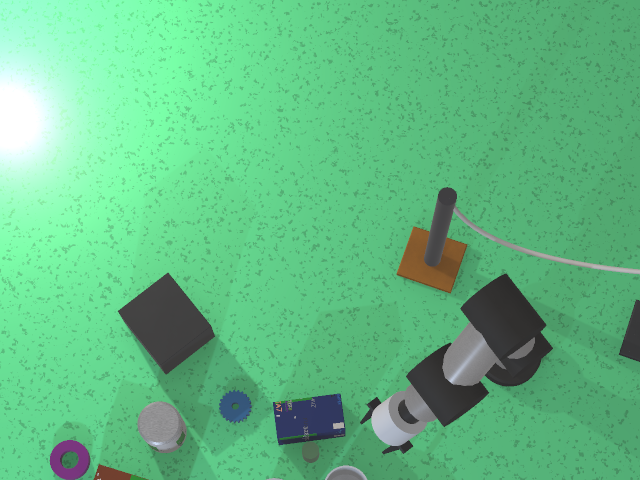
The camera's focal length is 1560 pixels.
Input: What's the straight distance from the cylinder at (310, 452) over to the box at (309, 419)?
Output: 0.2 ft.
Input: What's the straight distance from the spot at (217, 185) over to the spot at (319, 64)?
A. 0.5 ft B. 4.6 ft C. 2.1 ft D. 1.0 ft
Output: D.
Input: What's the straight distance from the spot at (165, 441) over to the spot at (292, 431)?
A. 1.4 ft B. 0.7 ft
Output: B.
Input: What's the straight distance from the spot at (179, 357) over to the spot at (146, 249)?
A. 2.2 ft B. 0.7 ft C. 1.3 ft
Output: B.
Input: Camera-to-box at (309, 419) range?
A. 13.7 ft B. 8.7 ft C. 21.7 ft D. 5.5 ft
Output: B.
